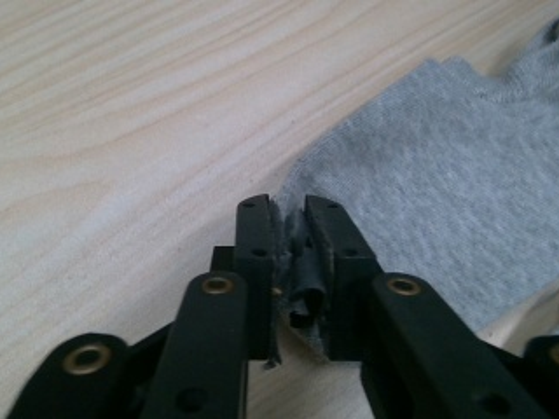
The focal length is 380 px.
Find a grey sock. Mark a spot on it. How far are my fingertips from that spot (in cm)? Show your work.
Where the fingertips would meet: at (289, 216), depth ≈ 11.2 cm
Grey sock: at (469, 168), depth ≈ 11.7 cm
Forward = object depth − fingertip depth = 11.7 − 11.2 = 0.5 cm
Right of the fingertips ≈ 5.6 cm
Down from the fingertips ≈ -1.5 cm
Straight-line distance = √(forward² + right² + down²) = √(0.5² + 5.6² + (-1.5)²) = 5.8 cm
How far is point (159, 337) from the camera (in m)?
0.067
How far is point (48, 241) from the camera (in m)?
0.116
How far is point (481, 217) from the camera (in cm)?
10.7
